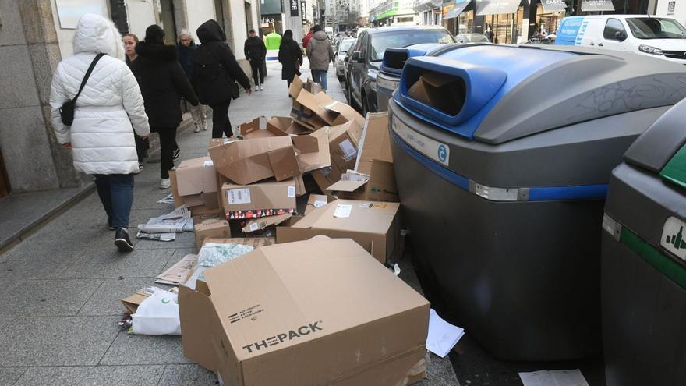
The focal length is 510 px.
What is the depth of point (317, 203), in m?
4.145
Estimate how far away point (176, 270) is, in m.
3.568
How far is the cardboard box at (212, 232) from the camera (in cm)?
389.0
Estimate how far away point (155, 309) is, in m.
2.848
